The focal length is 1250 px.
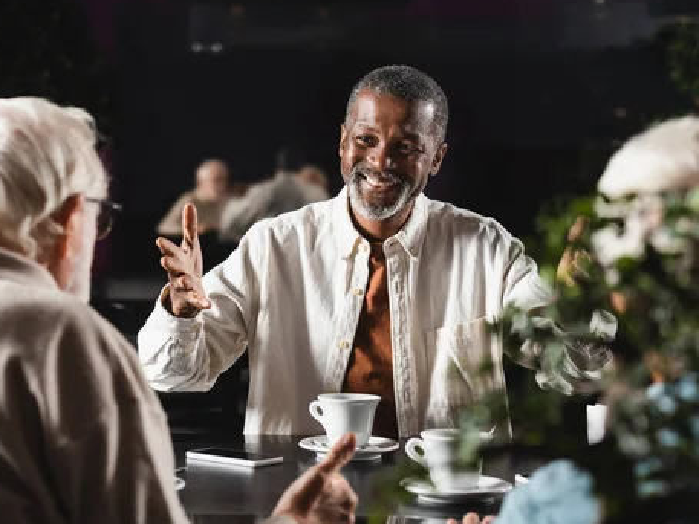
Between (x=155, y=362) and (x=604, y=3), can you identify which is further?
(x=604, y=3)

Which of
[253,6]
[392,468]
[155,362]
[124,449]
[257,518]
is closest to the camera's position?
[124,449]

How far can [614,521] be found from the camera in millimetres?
1062

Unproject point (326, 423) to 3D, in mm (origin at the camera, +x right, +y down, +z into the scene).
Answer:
(-43, 307, 2367)

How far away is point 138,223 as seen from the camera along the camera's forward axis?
20.5 feet

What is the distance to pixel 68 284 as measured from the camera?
1.66m

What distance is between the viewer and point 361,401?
2.33m

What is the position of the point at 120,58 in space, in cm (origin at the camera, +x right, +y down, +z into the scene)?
(-115, -102, 627)

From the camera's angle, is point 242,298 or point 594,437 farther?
point 242,298

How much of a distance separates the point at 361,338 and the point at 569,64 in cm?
363

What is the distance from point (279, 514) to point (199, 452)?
630mm

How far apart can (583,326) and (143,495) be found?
0.60 metres

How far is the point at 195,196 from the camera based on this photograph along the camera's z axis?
6238 mm

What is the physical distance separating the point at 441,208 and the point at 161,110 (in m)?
3.37

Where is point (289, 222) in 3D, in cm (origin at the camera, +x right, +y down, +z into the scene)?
(-15, -10, 308)

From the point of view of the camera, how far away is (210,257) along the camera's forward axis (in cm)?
584

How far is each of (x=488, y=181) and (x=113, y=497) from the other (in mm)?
4884

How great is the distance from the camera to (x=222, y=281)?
2.98 m

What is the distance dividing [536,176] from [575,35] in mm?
732

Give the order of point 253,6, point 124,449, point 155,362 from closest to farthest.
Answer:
1. point 124,449
2. point 155,362
3. point 253,6

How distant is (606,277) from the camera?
3.51ft

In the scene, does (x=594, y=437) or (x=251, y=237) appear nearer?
(x=594, y=437)

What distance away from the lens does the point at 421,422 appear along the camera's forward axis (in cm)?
288
